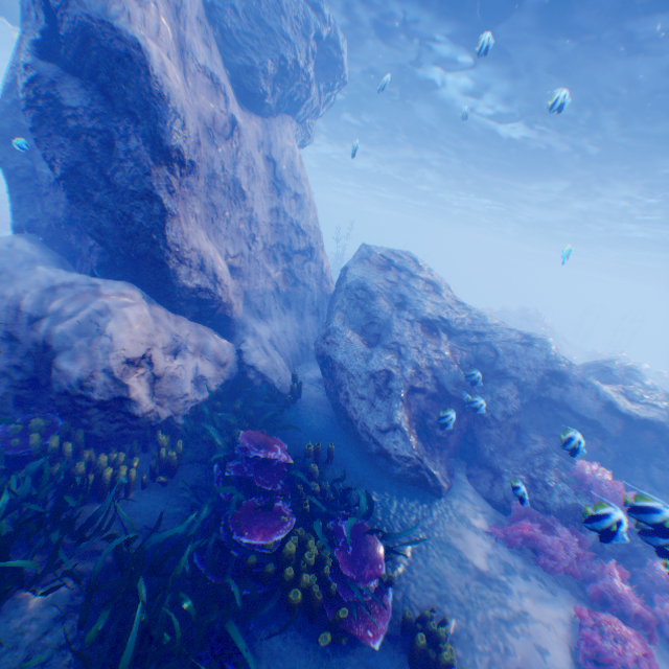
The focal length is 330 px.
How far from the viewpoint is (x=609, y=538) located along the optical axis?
4129 millimetres

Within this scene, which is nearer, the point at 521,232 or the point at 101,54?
the point at 101,54

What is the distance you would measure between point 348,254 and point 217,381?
38.8m

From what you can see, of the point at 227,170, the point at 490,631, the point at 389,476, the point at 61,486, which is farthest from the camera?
the point at 227,170

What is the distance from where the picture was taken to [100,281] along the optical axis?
6.06m

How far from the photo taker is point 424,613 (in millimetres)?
4594

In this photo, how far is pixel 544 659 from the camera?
4797 millimetres

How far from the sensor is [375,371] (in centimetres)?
804

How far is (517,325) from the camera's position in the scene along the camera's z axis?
95.7 feet

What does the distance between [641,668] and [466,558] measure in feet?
8.41

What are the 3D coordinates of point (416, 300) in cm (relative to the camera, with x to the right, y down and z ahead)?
(247, -102, 1008)

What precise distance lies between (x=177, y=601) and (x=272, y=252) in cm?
877

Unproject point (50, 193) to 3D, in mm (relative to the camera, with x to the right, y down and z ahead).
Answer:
(-6380, -3161, 7520)

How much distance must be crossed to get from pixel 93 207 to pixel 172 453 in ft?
15.1

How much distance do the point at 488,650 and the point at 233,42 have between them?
529 inches

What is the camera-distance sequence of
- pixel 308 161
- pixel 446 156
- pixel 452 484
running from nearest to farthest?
pixel 452 484, pixel 446 156, pixel 308 161

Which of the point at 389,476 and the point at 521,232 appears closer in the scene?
the point at 389,476

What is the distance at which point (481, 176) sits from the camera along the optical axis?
24.6m

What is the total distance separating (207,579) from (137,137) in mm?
6709

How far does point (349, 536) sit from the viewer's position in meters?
4.68

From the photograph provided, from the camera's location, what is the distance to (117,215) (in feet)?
19.4

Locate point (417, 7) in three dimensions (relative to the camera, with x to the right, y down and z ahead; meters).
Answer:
(2.60, -10.22, 10.46)
